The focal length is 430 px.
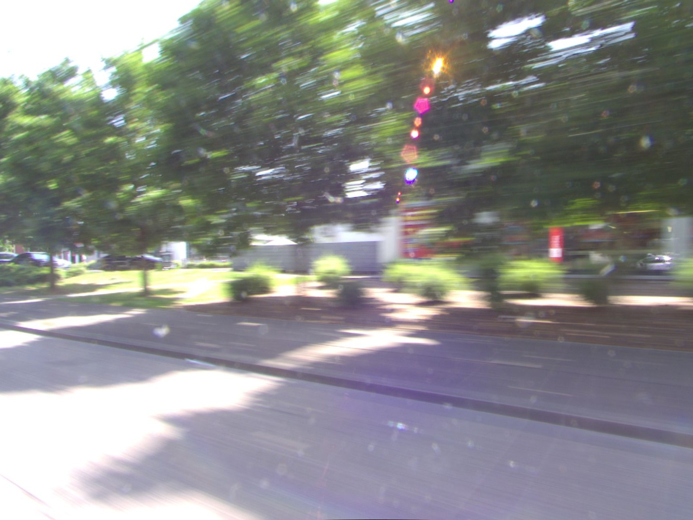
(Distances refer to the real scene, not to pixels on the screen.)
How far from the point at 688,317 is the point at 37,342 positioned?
42.8 ft

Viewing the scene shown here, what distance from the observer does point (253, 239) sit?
569 inches

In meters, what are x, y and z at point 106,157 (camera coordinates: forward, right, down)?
(14.34, -7.71, -3.15)

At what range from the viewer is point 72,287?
21.0 meters

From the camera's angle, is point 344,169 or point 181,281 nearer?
point 344,169

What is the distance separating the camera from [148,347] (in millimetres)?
7956

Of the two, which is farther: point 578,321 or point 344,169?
point 344,169

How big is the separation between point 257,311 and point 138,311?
3.67m

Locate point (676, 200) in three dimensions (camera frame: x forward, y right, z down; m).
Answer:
(6.89, 5.62, -0.98)

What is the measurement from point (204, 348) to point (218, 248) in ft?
19.9

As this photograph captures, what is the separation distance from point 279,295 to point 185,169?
5.52m

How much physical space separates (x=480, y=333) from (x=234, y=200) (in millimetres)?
7101

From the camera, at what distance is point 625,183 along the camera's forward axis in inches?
229

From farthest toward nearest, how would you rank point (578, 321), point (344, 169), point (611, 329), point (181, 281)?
point (181, 281)
point (344, 169)
point (578, 321)
point (611, 329)

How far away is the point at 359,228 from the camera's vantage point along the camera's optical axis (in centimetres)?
1399

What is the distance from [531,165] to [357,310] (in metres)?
6.12

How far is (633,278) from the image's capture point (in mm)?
12694

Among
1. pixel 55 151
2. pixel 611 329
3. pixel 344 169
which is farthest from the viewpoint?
pixel 55 151

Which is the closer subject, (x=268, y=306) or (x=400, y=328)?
(x=400, y=328)

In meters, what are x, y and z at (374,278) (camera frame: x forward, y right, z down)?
(18.83, 1.29, 0.79)

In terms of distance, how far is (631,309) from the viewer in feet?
29.8

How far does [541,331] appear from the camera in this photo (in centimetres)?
744

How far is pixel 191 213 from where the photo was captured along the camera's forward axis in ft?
52.0
